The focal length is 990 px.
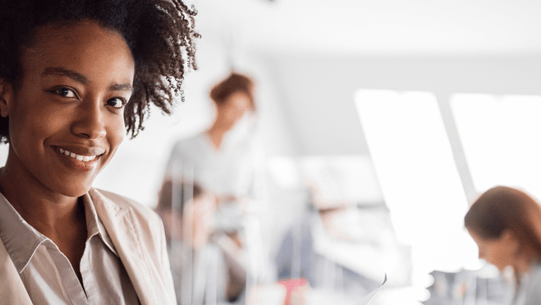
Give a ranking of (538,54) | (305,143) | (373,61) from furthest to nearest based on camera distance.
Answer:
(305,143) > (373,61) > (538,54)

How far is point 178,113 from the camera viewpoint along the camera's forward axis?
21.0ft

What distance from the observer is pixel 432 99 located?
18.0ft

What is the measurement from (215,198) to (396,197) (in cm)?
283

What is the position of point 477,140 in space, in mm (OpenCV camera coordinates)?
(1111, -61, 5494)

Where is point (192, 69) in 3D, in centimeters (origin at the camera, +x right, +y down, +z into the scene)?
(-11, -11, 137)

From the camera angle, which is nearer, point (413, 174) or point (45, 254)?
point (45, 254)

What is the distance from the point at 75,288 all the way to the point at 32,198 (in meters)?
0.12

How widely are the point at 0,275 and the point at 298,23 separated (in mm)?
4782

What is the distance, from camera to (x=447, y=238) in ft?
11.7

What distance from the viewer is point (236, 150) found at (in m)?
4.02

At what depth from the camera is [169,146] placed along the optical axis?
242 inches

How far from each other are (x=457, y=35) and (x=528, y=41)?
359 mm

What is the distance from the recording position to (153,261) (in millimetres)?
1260

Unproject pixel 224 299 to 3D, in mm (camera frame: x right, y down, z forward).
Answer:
(-157, 503, 3358)

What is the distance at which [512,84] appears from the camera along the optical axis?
16.4 feet

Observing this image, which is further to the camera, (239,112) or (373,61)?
(373,61)

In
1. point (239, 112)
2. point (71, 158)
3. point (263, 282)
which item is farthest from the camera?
point (239, 112)

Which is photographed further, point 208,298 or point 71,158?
point 208,298

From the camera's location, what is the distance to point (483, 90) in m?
5.18

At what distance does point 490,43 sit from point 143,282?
3935 mm

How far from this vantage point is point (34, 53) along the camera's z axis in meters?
1.12

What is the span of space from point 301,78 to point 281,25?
23.3 inches
